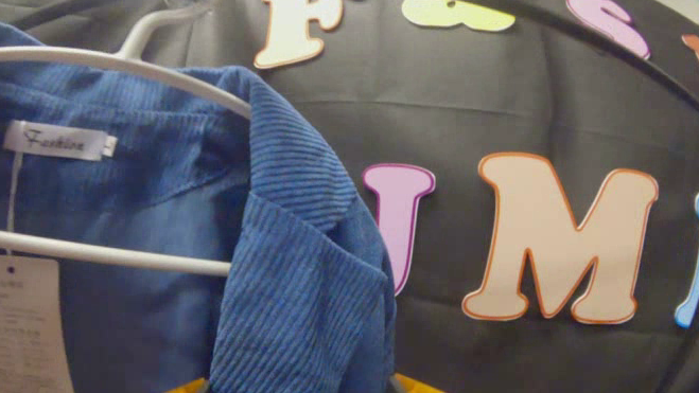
How far do you reckon the spot at (464, 277) is from the spot at (493, 288) (cm)? Digits only.

5.7

How far do you reckon the spot at (487, 382) is from the spot at (474, 217) (cm)? Digits only.

33.4

How far do you reckon the spot at (152, 19) is from the spot at (320, 52) (cm)? Digits only.

62.1

How far into the scene is the spot at (493, 288), counting from the camera (cm)? Digits only.

50.8

